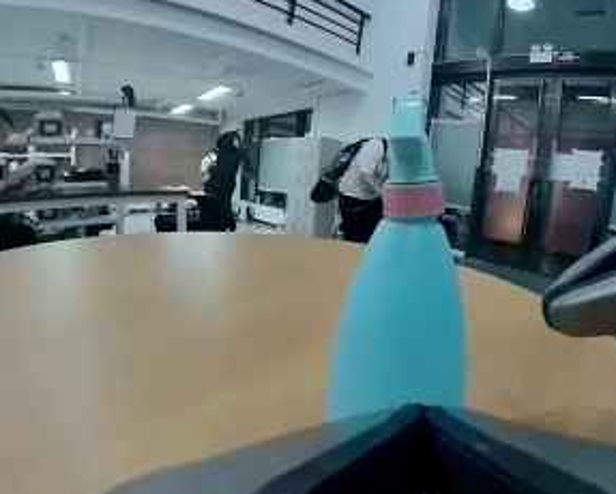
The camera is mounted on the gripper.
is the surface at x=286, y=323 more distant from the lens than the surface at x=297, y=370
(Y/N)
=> Y
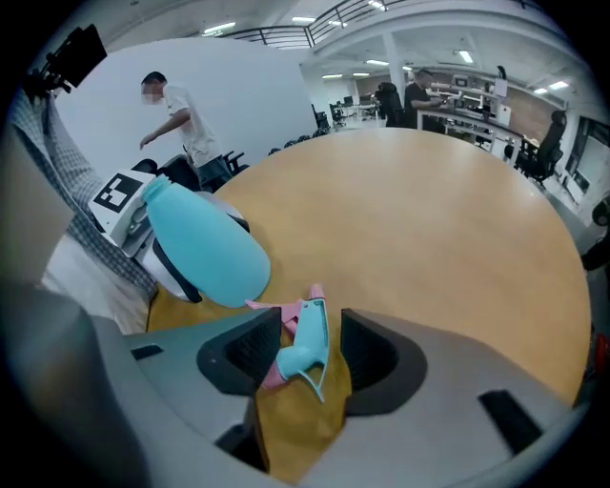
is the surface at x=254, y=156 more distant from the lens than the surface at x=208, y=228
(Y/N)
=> Y
